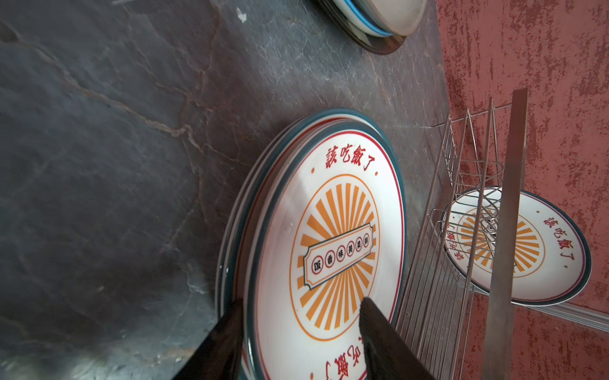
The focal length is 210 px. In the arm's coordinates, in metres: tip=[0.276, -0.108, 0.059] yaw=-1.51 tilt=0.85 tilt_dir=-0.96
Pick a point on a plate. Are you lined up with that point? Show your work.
Plate: pixel (553, 259)
Spot straight below the gripper: (271, 293)
Offset right in the image ≈ 0.412 m
Offset up in the image ≈ -0.060 m (measured parallel to the ground, though from here the point appears above the landing spot)
Image right, in the arm's axes = (cos(yaw), sin(yaw)) = (cos(-1.51), sin(-1.51)) = (0.061, -0.998)
Image up, in the arm's axes = (-sin(yaw), cos(yaw)) = (0.998, 0.061)
Move = offset right × image right + offset up × image up = 0.412 × (0.061, -0.998) + (-0.060) × (0.998, 0.061) = (-0.035, -0.415) m
Target = tip + move = (0.276, -0.108) + (-0.035, -0.415) = (0.241, -0.523) m
Length of the move = √((-0.035)² + (-0.415)²) = 0.416 m
Lined up (within 0.02 m)? 0.416 ≥ 0.02, so no
